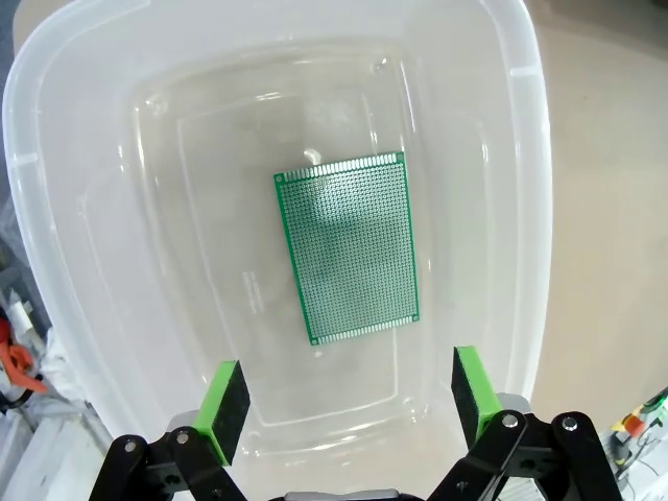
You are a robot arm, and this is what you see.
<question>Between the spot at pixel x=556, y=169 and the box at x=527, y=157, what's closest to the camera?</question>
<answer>The box at x=527, y=157.</answer>
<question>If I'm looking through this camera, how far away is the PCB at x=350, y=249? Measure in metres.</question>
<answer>About 0.242 m.</answer>
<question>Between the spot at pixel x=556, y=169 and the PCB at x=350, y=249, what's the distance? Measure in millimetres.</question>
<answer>About 174 mm.</answer>
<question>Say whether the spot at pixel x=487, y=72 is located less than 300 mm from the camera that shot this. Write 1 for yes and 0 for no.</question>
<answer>1</answer>
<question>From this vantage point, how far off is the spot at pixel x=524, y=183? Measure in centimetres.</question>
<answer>About 14.6 cm.</answer>
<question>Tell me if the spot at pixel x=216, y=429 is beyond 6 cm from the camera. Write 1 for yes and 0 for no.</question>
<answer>1</answer>
